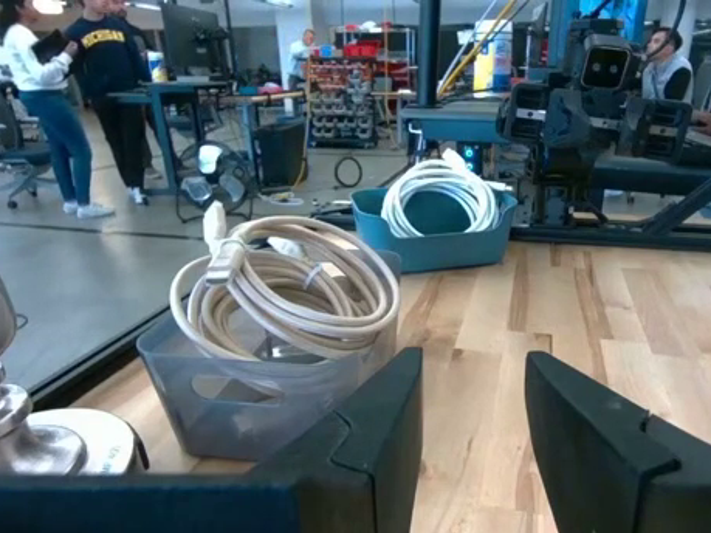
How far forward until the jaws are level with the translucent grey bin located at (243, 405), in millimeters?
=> About 173 mm
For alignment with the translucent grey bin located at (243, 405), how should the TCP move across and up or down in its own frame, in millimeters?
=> 127 mm to the left, then 124 mm down
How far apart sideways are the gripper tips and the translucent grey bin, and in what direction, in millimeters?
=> 127 mm to the left
